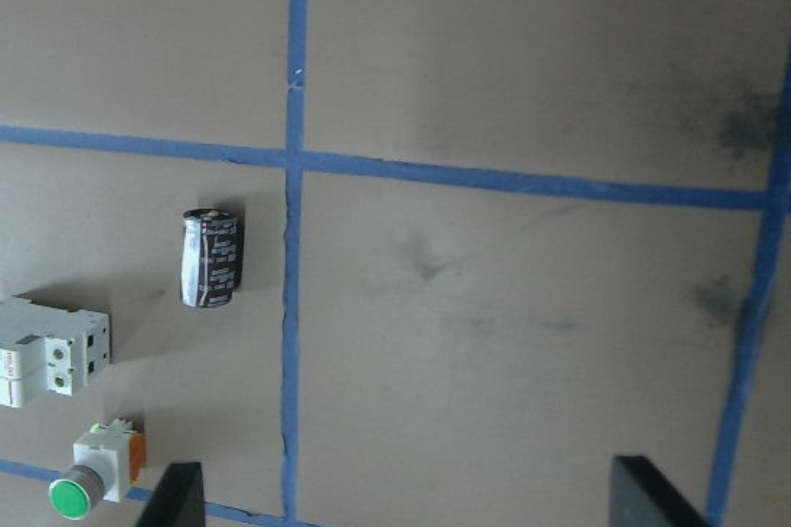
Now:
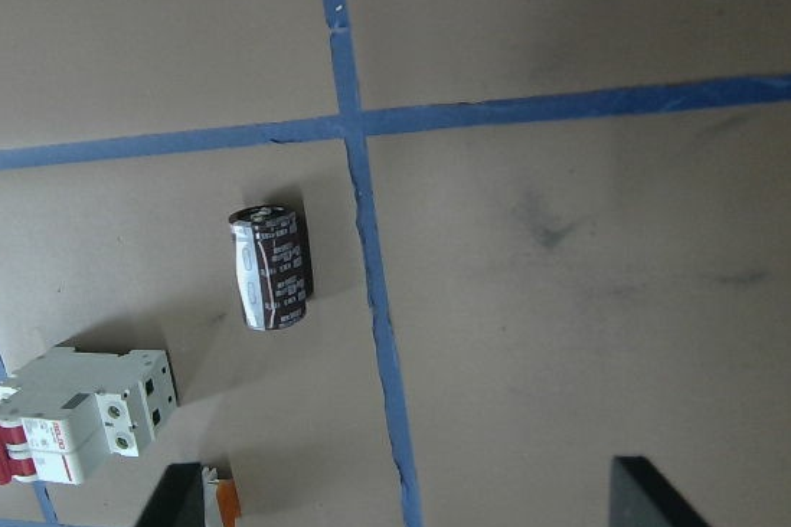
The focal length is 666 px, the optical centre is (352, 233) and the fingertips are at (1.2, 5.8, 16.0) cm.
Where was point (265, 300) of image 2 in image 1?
[200, 282]
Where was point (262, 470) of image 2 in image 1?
[171, 428]
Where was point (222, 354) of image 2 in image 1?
[156, 324]
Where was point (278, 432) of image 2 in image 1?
[190, 397]
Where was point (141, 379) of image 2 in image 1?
[85, 333]
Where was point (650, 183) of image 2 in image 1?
[504, 243]
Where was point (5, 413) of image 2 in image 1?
out of view
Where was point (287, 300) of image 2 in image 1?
[218, 286]
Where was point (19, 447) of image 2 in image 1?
out of view
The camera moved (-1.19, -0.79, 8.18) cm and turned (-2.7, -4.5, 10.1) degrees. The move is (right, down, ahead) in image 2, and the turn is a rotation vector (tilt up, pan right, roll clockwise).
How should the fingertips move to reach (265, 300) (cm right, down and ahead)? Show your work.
Same point in image 1: (200, 282)
Lens distortion: small
With the camera's turn undone = (200, 282) rotated by (2.7, 4.5, -10.1) degrees = (262, 271)
Parallax in y = 271 - 300 = -29 px
Pixels from centre = 271 - 233 = 38 px
Depth = (focal length · move down - pixels from centre · move ahead) / parallax = (666 · (-0.79) - 38 · 8.18) / (-29) = (-526.14 - 310.84) / (-29) = -836.98 / (-29) = 28.9 cm
Right of the camera = (x - centre x) · depth / focal length = (265 - 352) · 28.9 / 666 = -3.8 cm
Down from the camera = (y - centre y) · depth / focal length = (300 - 233) · 28.9 / 666 = 2.9 cm
From the fingertips = (right, down, depth) - fingertips = (-3.8, 2.9, 28.9) - (1.2, 5.8, 16.0) = (-5.0, -2.9, 12.9) cm
Between the fingers? no
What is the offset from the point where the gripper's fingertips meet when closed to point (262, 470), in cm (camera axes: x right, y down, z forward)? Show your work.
Same point in image 1: (171, 428)
Lens distortion: small
With the camera's turn undone = (171, 428) rotated by (2.7, 4.5, -10.1) degrees = (261, 415)
Parallax in y = 415 - 470 = -55 px
Pixels from centre = 415 - 233 = 182 px
Depth = (focal length · move down - pixels from centre · move ahead) / parallax = (666 · (-0.79) - 182 · 8.18) / (-55) = (-526.14 - 1488.76) / (-55) = -2014.9 / (-55) = 36.6 cm
Right of the camera = (x - centre x) · depth / focal length = (262 - 352) · 36.6 / 666 = -4.9 cm
Down from the camera = (y - centre y) · depth / focal length = (470 - 233) · 36.6 / 666 = 13.0 cm
From the fingertips = (right, down, depth) - fingertips = (-4.9, 13.0, 36.6) - (1.2, 5.8, 16.0) = (-6.1, 7.2, 20.6) cm
Between the fingers? no
